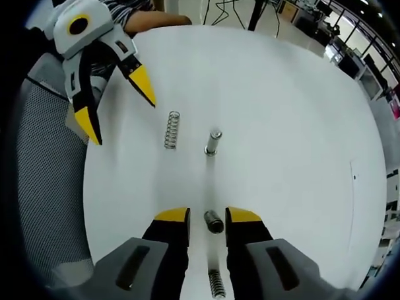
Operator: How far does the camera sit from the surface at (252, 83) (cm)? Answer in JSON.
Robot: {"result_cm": 23.7}
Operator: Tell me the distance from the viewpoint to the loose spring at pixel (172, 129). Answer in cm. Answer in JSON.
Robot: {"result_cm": 19.9}
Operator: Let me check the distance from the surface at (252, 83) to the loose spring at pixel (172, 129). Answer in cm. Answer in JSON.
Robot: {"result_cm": 17.5}
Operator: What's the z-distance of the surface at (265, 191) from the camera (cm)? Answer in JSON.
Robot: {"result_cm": 17.7}
